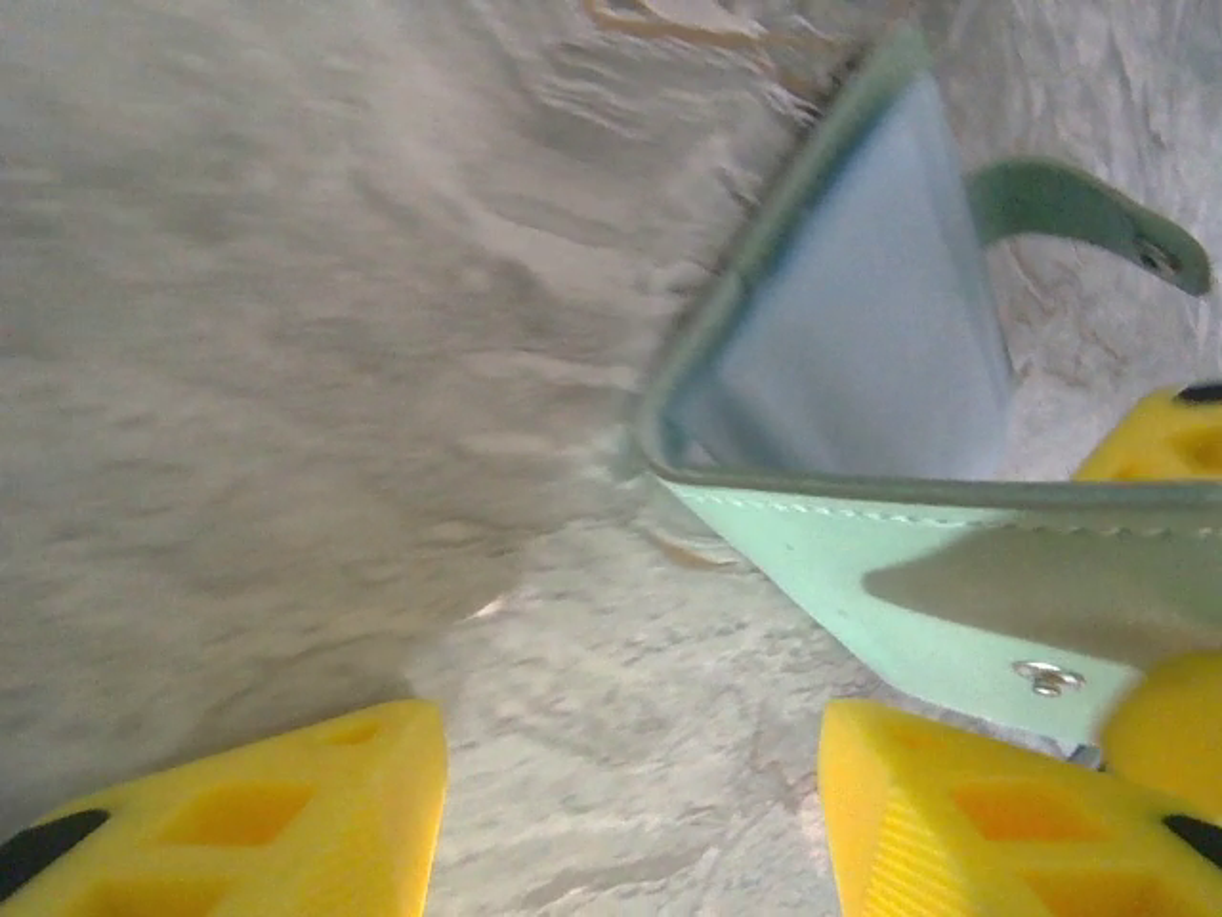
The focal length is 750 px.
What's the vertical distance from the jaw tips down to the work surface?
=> 0.8 inches
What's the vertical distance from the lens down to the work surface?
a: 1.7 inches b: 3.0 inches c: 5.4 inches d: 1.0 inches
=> b: 3.0 inches
